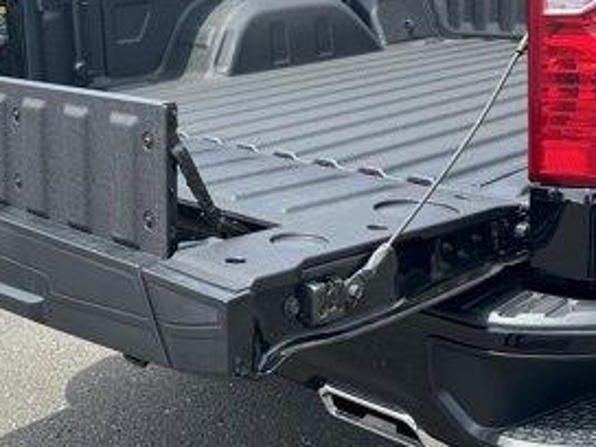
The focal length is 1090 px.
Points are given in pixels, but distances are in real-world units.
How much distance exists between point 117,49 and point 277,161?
1234 millimetres

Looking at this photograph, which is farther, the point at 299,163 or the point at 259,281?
the point at 299,163

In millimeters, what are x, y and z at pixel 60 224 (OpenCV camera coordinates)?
(-494, 3, 2245)

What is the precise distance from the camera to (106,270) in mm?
2064

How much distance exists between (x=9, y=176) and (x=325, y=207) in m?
0.70

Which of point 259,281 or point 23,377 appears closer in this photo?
point 259,281

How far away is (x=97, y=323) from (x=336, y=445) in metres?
1.48

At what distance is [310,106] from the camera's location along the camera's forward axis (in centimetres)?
341

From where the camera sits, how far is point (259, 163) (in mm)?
2749

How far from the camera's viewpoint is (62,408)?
12.1 feet

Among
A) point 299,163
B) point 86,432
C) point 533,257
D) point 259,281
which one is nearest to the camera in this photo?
point 259,281

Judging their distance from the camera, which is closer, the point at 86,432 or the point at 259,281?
the point at 259,281

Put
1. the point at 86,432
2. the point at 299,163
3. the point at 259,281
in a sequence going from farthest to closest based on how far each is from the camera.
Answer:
the point at 86,432
the point at 299,163
the point at 259,281

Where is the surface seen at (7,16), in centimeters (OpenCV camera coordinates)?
(-94, -67, 344)

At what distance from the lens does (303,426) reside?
354cm

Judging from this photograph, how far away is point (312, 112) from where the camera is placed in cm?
331

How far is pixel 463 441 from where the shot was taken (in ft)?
6.93

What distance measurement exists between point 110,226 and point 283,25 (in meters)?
2.16

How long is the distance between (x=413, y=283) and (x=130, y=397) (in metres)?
1.94

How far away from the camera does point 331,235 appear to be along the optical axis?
2.04 m

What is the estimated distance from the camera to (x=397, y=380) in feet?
7.01

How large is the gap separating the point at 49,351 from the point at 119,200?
2164mm

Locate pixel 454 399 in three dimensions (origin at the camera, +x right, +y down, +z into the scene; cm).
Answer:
(29, 32, 210)
